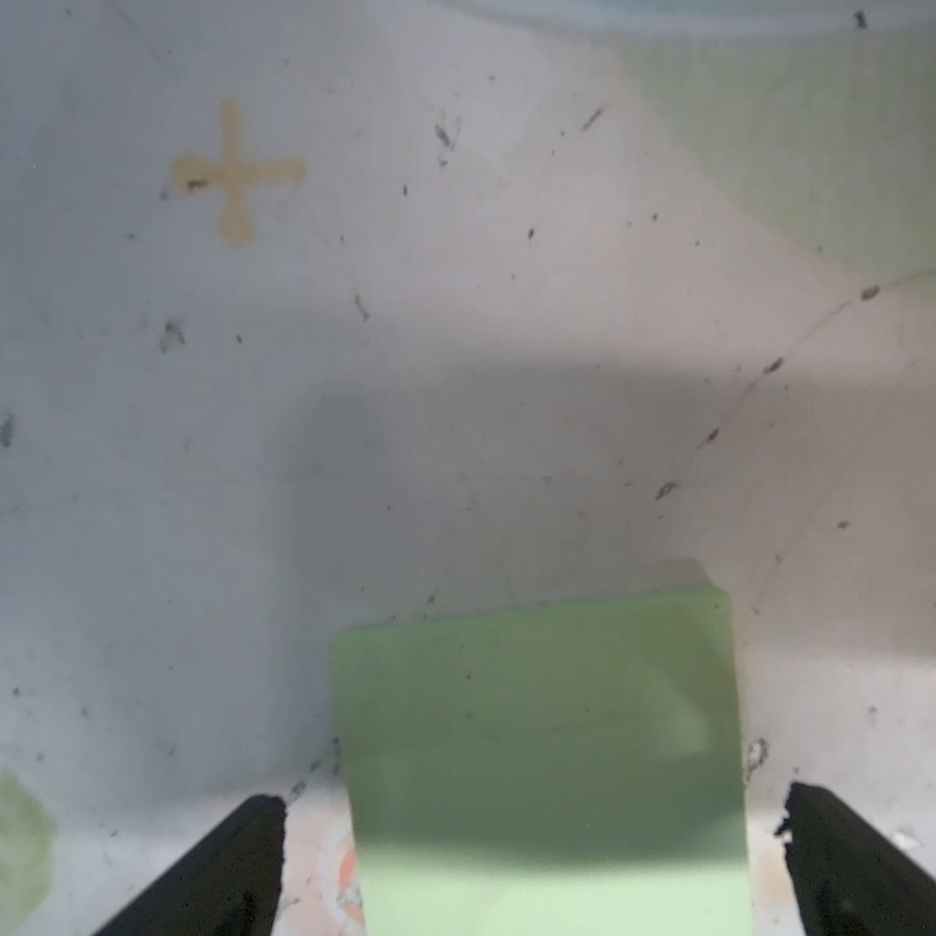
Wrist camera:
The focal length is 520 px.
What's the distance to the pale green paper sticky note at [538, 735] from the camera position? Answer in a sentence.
The z-distance from the camera to the pale green paper sticky note at [538, 735] is 10.7 centimetres.
